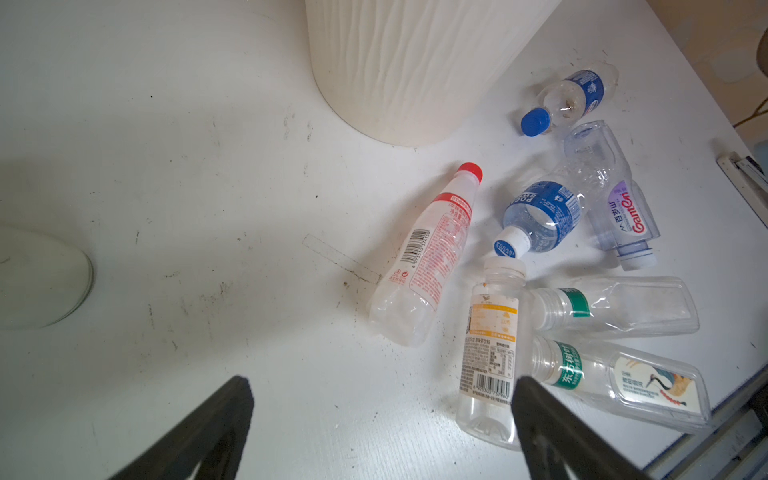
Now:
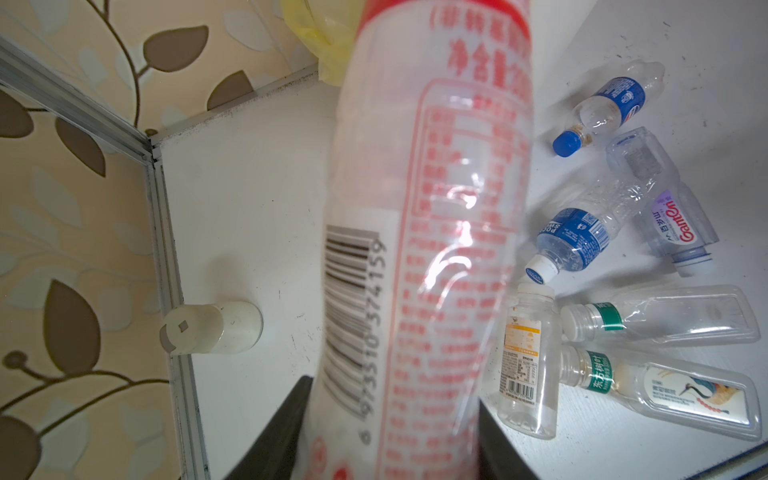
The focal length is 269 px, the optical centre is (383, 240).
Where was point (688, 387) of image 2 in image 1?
[652, 378]
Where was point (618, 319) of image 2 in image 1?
[585, 305]
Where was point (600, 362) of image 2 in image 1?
[569, 352]
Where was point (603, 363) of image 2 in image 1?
[573, 354]
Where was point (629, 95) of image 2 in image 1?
[593, 87]
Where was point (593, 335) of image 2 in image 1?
[561, 323]
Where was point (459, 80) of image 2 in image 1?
moved
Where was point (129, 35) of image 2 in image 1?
out of view
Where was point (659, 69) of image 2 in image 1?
[613, 74]
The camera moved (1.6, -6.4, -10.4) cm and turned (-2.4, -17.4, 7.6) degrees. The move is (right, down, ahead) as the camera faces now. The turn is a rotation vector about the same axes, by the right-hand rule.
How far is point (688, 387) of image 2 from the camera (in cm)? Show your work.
In image 1: (652, 378)
Lens distortion: small, but non-square pixels can throw off triangulation
Depth ≈ 26.2 cm
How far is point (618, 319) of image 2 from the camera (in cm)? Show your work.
In image 1: (585, 305)
Lens distortion: small
Without the rotation = (585, 305) rotated by (2.4, 17.4, -7.6) degrees = (764, 271)
Disparity in x = 764 - 618 = 146 px
Pixels from centre = 764 - 383 = 381 px
Depth = (focal length * move right - pixels from centre * move ahead) / disparity = (269 * 1.6 - 381 * (-10.4)) / 146 = (430.4 - (-3962.4)) / 146 = 4392.8 / 146 = 30.1 cm
